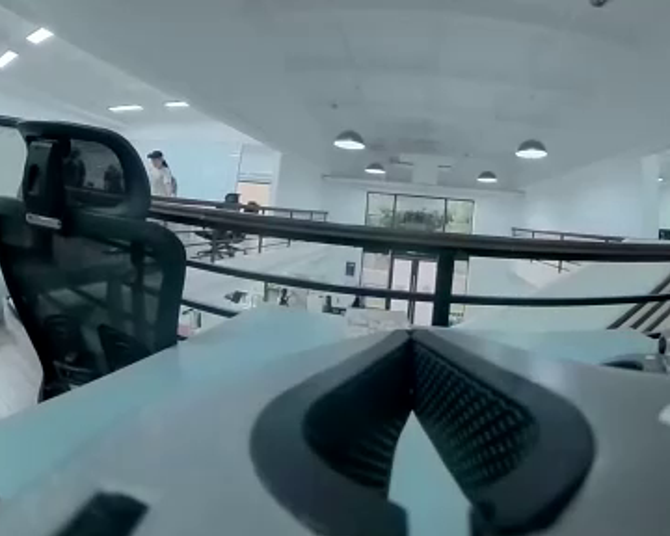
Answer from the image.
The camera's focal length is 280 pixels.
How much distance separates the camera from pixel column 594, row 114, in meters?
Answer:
2.989 meters or so.
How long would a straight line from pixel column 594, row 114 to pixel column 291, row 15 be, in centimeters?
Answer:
Around 525.6 centimeters, point to point.
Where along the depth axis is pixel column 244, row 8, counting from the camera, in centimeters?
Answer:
That's 275.8 centimeters.
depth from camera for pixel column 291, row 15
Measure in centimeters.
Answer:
Approximately 289.3 centimeters.
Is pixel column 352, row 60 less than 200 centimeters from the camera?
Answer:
no
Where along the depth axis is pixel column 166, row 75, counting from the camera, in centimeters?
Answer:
Looks like 261.1 centimeters.
